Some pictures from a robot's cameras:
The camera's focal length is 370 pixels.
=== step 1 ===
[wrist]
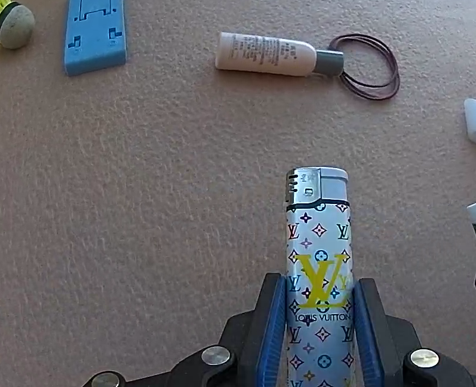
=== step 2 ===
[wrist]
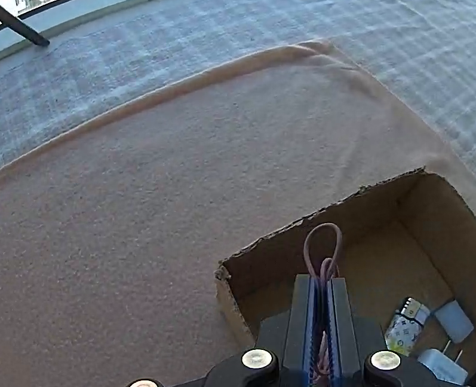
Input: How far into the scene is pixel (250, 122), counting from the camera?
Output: From the viewpoint of this photo, pixel (250, 122) is 32.6 cm away.
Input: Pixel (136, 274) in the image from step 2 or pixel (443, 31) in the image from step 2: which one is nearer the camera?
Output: Looking at pixel (136, 274) in the image from step 2 and pixel (443, 31) in the image from step 2, the camera sits closer to pixel (136, 274) in the image from step 2.
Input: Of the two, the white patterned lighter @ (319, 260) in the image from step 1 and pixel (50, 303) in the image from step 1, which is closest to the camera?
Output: Between the white patterned lighter @ (319, 260) in the image from step 1 and pixel (50, 303) in the image from step 1, the one closer to the camera is the white patterned lighter @ (319, 260) in the image from step 1.
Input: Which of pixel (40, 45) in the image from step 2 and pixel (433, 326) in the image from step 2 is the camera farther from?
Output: Measured from the camera, the farther of pixel (40, 45) in the image from step 2 and pixel (433, 326) in the image from step 2 is pixel (40, 45) in the image from step 2.
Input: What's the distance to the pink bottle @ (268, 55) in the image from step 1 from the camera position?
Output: Along the camera's viewing axis, the pink bottle @ (268, 55) in the image from step 1 is 18.3 cm out.
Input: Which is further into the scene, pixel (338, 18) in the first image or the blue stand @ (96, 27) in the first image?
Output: Between pixel (338, 18) in the first image and the blue stand @ (96, 27) in the first image, the greater distance from the camera belongs to pixel (338, 18) in the first image.
